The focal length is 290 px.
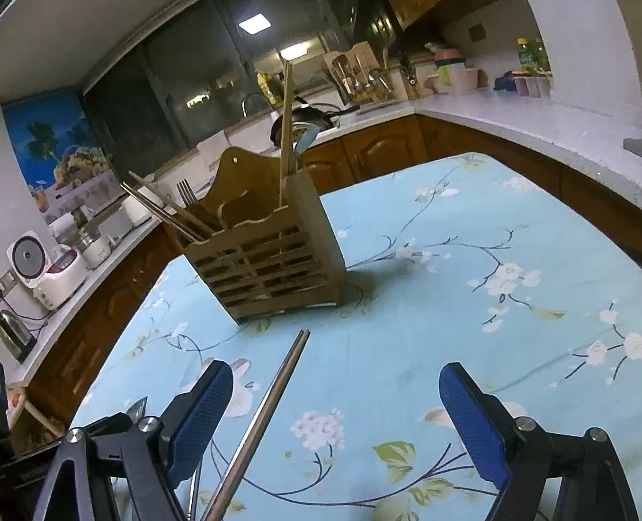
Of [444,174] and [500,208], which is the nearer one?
[500,208]

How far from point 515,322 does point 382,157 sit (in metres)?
1.203

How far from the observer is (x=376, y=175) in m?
1.307

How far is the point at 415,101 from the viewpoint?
4.334ft

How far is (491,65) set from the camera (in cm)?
111.0

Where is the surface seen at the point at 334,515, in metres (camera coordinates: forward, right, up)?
(0.129, 0.006, -0.157)

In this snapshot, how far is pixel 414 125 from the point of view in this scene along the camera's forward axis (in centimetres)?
118.3

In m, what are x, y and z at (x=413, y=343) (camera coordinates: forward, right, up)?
(0.221, 0.075, -0.067)

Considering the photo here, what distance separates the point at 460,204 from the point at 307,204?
0.228m

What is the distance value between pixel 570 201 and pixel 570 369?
0.359m

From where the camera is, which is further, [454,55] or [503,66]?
[454,55]

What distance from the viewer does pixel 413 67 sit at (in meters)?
1.335

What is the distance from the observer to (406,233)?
14.32 inches

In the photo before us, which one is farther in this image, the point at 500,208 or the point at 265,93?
the point at 265,93

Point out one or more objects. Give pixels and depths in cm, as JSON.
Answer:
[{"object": "fork", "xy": [186, 194], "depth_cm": 30.8}]

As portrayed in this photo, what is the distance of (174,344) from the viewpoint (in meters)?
0.372

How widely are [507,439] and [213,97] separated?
2.233 metres

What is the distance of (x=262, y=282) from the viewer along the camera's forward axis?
0.306m
